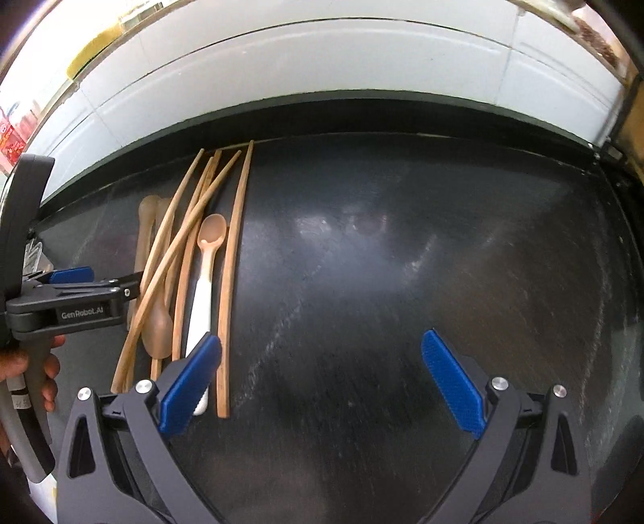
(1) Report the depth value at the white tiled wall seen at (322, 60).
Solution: approx. 0.163 m
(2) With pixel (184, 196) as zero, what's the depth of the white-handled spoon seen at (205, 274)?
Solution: approx. -0.043 m
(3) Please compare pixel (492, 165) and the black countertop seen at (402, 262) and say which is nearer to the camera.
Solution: the black countertop seen at (402, 262)
